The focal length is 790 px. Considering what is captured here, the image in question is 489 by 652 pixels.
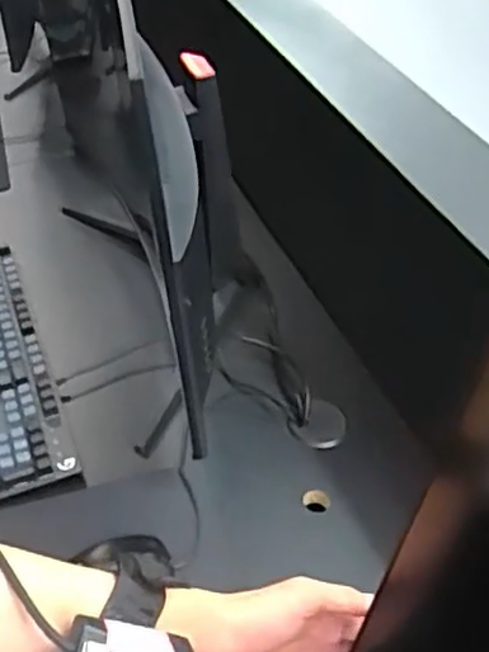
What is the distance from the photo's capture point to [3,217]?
129.0 cm

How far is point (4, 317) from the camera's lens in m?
1.04

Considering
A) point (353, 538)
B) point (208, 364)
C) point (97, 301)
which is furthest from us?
point (97, 301)

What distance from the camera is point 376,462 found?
92.3 cm

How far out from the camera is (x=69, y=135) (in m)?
1.41

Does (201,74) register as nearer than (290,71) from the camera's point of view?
Yes

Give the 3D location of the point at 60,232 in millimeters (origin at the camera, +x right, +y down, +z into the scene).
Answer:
(-293, -149, 1247)

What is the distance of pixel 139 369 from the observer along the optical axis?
3.368ft

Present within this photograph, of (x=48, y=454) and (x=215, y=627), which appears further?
(x=48, y=454)

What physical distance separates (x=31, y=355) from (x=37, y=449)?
0.492ft

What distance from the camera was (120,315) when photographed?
3.819 feet

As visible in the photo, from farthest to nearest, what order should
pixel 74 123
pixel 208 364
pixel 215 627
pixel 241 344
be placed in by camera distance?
pixel 74 123, pixel 241 344, pixel 208 364, pixel 215 627

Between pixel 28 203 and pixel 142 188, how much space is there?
0.670 feet

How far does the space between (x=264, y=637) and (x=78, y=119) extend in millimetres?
1133

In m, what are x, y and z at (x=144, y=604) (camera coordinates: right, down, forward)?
(-0.060, 0.167, 0.476)

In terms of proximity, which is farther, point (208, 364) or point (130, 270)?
point (130, 270)

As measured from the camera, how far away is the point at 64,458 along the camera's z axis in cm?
88.8

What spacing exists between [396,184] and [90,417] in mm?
478

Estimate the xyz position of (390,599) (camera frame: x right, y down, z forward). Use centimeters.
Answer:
(10.1, 18.9, 55.6)

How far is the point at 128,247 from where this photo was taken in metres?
1.21

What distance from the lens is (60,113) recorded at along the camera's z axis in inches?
57.15

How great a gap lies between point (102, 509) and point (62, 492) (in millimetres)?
48

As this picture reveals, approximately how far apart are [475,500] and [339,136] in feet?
1.80
